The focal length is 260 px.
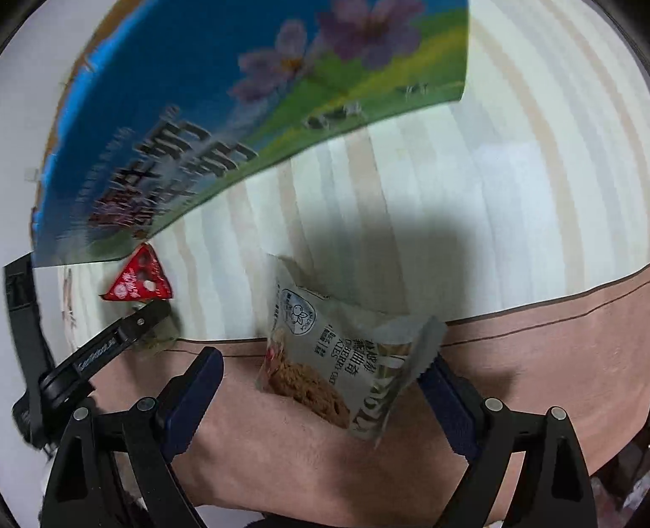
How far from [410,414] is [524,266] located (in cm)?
10.1

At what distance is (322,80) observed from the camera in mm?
82

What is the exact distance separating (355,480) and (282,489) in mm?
79

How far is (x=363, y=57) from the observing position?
0.071m

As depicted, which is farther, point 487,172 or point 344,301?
point 344,301

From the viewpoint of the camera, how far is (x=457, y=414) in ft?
0.229

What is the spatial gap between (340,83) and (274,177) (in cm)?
7.4

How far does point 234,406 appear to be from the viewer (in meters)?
0.173

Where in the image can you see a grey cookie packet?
(342, 363)

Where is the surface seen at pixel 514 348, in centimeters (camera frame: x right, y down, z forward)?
(9.4, 4.0, 9.8)

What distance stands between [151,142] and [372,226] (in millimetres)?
109

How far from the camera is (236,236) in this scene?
160 mm

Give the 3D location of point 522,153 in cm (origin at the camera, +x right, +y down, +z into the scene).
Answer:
(9.5, -5.5, 9.0)

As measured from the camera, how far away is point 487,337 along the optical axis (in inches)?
4.11

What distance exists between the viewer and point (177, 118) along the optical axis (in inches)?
3.01

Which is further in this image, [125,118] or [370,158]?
[370,158]

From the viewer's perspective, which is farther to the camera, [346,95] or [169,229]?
[169,229]

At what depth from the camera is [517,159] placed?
9.1 centimetres
